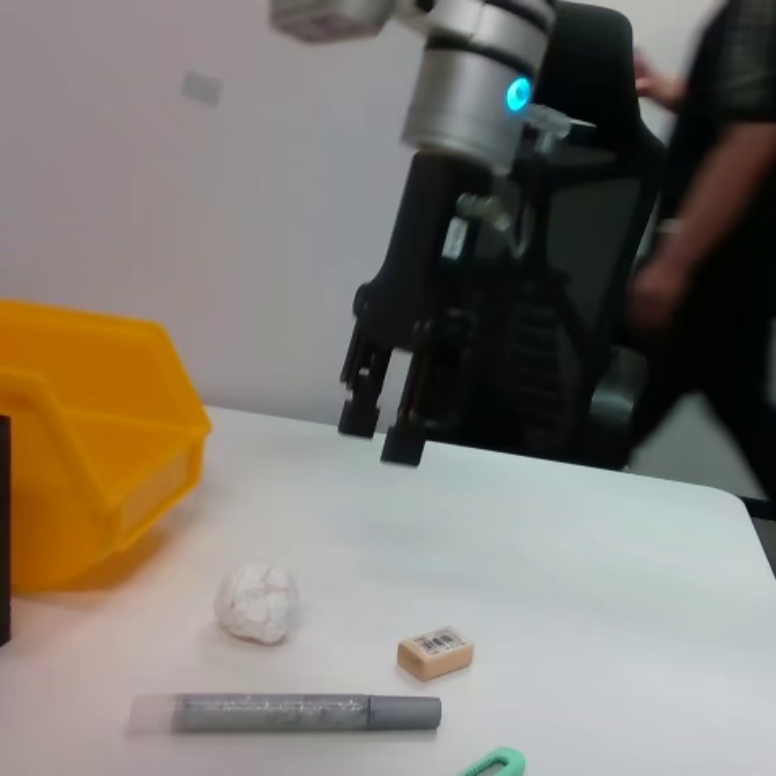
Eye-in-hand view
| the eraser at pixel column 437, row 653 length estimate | 3.6 cm |
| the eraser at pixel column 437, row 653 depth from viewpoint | 47.5 cm |
